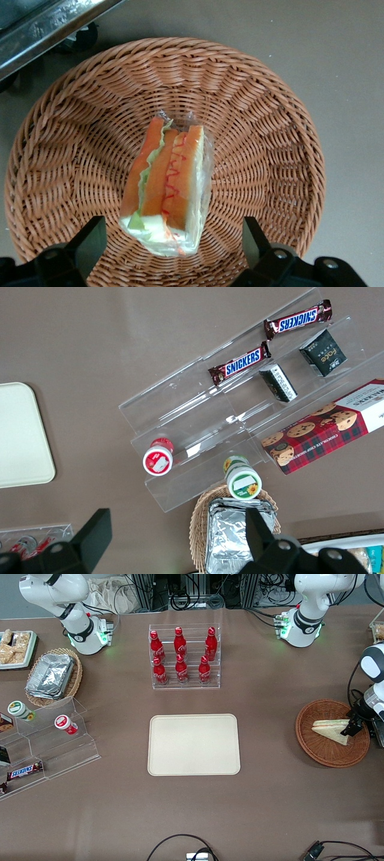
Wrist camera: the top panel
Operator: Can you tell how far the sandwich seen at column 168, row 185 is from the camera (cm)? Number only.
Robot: 15.1
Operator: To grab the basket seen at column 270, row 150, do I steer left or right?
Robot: right
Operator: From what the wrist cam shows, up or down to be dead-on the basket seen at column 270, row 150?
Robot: up
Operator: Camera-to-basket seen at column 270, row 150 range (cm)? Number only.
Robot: 25.7
